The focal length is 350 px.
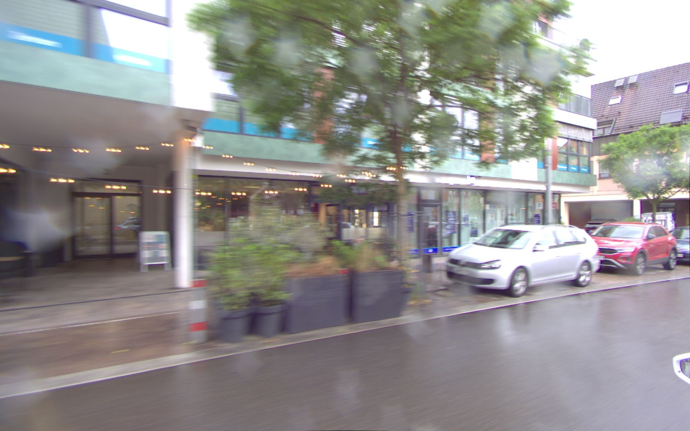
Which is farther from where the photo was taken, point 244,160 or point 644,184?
point 644,184

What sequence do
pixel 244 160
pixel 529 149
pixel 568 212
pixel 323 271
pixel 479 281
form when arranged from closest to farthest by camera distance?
pixel 323 271
pixel 529 149
pixel 479 281
pixel 244 160
pixel 568 212

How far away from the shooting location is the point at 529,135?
25.1 ft

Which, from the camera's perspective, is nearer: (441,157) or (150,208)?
(441,157)

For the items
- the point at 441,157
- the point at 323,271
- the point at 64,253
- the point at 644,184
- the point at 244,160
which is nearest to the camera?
the point at 323,271

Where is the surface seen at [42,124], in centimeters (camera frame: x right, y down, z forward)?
(-619, -182, 717)

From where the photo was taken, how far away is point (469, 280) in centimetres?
769

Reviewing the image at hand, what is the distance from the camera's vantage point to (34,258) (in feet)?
34.2

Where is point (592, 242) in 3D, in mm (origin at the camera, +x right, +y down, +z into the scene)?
(6380, 612, 9212)

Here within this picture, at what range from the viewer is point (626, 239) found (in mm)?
10703

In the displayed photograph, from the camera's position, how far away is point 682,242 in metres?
13.3

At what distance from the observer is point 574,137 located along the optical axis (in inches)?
734

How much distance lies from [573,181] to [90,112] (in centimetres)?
2085

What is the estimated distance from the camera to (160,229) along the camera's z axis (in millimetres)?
12116

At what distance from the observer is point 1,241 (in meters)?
8.43

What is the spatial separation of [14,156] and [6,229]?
5.81ft

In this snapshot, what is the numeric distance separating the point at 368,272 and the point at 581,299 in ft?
21.2

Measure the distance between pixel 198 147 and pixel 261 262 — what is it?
568 cm

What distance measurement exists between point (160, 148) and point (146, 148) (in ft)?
1.32

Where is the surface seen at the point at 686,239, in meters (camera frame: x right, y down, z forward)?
(12.67, 0.78, 13.21)

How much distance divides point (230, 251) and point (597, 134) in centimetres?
3530

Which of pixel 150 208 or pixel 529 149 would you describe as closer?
pixel 529 149

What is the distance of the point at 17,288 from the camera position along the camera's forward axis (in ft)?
22.8
